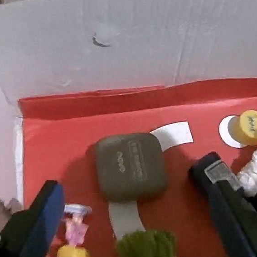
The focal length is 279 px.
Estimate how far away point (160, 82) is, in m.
0.216
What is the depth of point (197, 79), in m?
0.221
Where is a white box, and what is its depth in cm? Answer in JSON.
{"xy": [145, 35], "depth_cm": 18.0}
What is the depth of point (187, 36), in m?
0.187
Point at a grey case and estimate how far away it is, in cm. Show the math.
Location: (131, 167)
Edge pixels: (96, 172), (164, 162)
Apparent size = √((164 - 96)² + (172 - 162)²) = 69 px
Real size ≈ 4.6 cm
Depth = focal length × real size / apparent size = 279 × 4.6 / 69 = 18.6 cm
